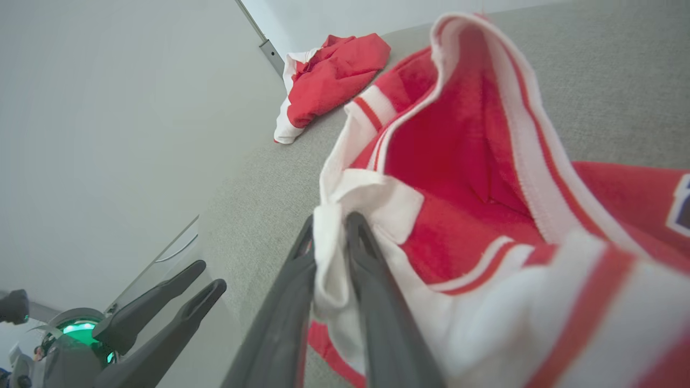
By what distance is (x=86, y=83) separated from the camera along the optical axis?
27.10 inches

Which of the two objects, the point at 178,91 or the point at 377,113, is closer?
the point at 377,113

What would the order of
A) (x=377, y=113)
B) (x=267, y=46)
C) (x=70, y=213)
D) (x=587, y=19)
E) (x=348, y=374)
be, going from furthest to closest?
(x=267, y=46) → (x=70, y=213) → (x=587, y=19) → (x=348, y=374) → (x=377, y=113)

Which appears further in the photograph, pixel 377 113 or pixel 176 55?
pixel 176 55

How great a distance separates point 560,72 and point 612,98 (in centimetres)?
4.4

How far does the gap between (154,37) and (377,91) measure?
967mm

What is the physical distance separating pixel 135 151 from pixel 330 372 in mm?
943

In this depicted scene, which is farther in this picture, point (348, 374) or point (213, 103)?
point (213, 103)

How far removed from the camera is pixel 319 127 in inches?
13.08

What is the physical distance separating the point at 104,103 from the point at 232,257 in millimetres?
788

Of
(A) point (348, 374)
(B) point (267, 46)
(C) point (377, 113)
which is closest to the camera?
(C) point (377, 113)

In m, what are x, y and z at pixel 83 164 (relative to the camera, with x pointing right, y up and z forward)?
(-0.755, 0.141, 0.725)

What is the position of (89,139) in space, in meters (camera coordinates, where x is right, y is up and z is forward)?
(-0.733, 0.209, 0.720)

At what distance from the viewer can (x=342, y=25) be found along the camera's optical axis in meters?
0.73

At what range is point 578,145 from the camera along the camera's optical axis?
0.14 meters

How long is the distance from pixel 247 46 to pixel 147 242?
756 millimetres

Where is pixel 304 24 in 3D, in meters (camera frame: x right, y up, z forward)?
(-0.137, 0.605, 0.835)

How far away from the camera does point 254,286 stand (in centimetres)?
25.0

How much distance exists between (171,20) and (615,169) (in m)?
1.07

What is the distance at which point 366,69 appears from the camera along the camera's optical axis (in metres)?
0.33

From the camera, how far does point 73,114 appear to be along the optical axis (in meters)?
0.69

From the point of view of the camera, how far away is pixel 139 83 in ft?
2.49

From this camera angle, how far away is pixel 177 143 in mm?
852
